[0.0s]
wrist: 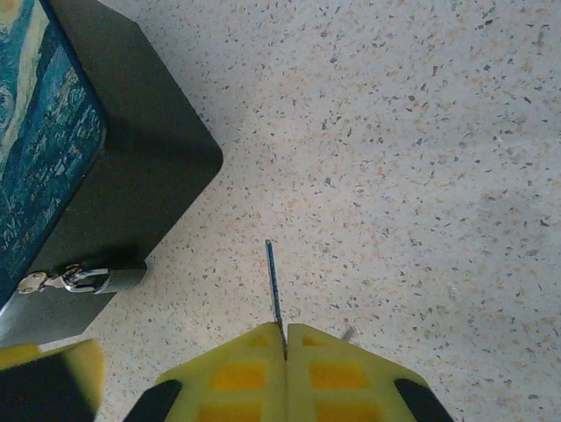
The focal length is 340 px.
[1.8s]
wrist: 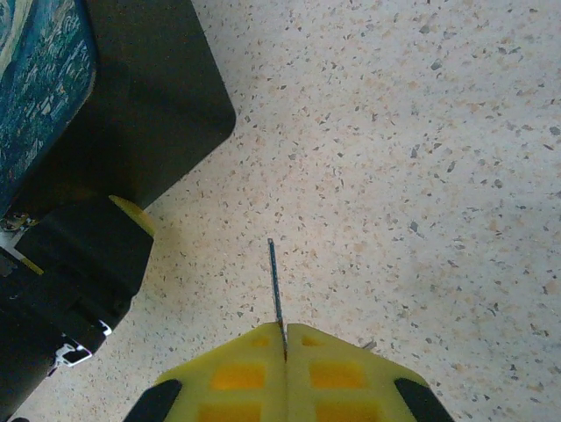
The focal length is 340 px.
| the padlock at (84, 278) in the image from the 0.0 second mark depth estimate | 23.0 cm |
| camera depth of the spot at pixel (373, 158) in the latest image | 15.7 cm |
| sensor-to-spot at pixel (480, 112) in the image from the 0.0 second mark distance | 15.2 cm |
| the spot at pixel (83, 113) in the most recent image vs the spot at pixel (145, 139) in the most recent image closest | the spot at pixel (83, 113) in the most recent image |
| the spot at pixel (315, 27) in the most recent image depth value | 17.6 cm |
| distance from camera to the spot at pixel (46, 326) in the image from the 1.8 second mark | 15.3 cm |
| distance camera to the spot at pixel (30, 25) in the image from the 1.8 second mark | 16.7 cm |
